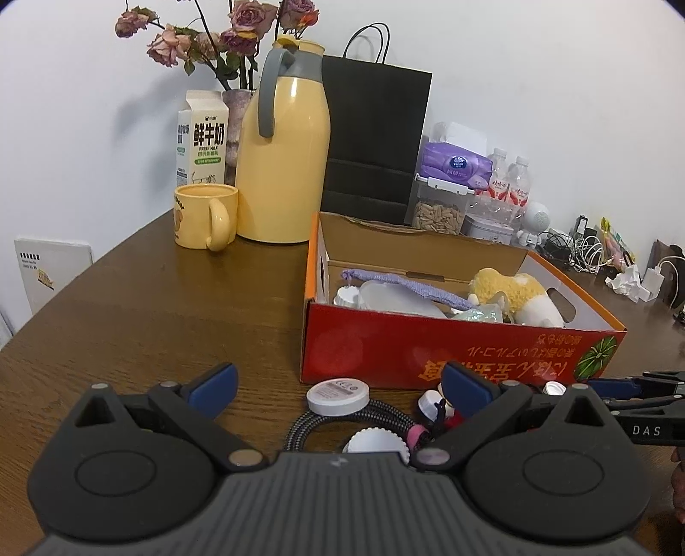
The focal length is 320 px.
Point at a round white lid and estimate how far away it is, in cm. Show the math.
Position in the image: (338, 391)
Edges: (306, 399), (369, 396)
Size in the image = sqrt((369 - 306)^2 + (399 - 396)^2) = 63 px
True size: about 3.9 cm
Distance from the camera = focal length * true size / size in the image = 320 * 3.9 / 63 = 19.8 cm
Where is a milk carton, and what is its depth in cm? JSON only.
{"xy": [201, 137], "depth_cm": 45.3}
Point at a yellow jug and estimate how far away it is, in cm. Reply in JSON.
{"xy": [282, 154], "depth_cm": 40.6}
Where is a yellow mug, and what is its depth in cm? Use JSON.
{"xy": [201, 216], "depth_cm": 38.6}
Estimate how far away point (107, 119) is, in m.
0.556
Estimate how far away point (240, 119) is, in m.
0.484
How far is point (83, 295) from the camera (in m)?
0.267
